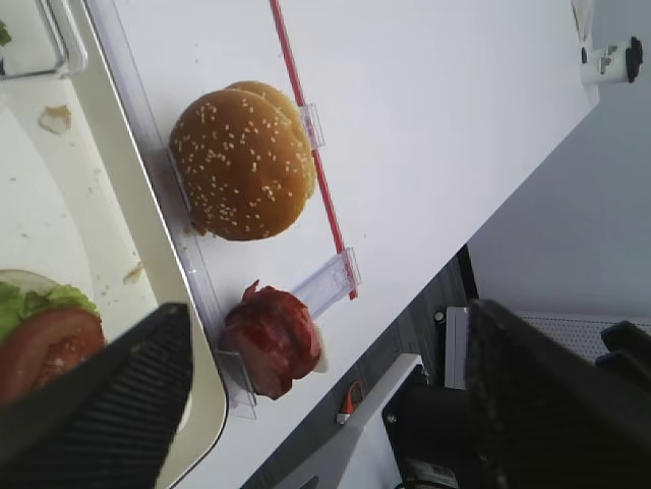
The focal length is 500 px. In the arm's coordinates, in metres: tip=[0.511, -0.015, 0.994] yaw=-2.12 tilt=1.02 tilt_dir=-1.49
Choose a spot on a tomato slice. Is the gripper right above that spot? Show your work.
Tomato slice: pixel (55, 340)
Going straight down, the gripper lands at: (15, 320)
Gap right in the image ≈ 0.014 m
Gap up in the image ≈ -0.010 m
Image right, in the arm's axes = (cos(yaw), sin(yaw)) = (cos(-2.12), sin(-2.12)) = (-0.522, -0.853)
Image up, in the arm's axes = (-sin(yaw), cos(yaw)) = (0.853, -0.522)
Move = gap right × image right + gap up × image up = 0.014 × (-0.522, -0.853) + (-0.010) × (0.853, -0.522) = (-0.016, -0.007) m
Target = tip + move = (0.511, -0.015) + (-0.016, -0.007) = (0.495, -0.022) m
Length of the move = √((-0.016)² + (-0.007)²) = 0.017 m
Lined up (within 0.02 m)? 0.017 < 0.02, so yes
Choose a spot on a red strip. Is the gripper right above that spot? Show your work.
Red strip: pixel (290, 63)
Going straight down, the gripper lands at: (15, 320)
Gap right in the image ≈ 0.203 m
Gap up in the image ≈ 0.204 m
Image right, in the arm's axes = (cos(yaw), sin(yaw)) = (cos(-2.12), sin(-2.12)) = (-0.522, -0.853)
Image up, in the arm's axes = (-sin(yaw), cos(yaw)) = (0.853, -0.522)
Move = gap right × image right + gap up × image up = 0.203 × (-0.522, -0.853) + 0.204 × (0.853, -0.522) = (0.068, -0.280) m
Target = tip + move = (0.511, -0.015) + (0.068, -0.280) = (0.579, -0.295) m
Length of the move = √(0.068² + (-0.280)²) = 0.288 m
Lined up (within 0.02 m)? 0.288 ≥ 0.02, so no
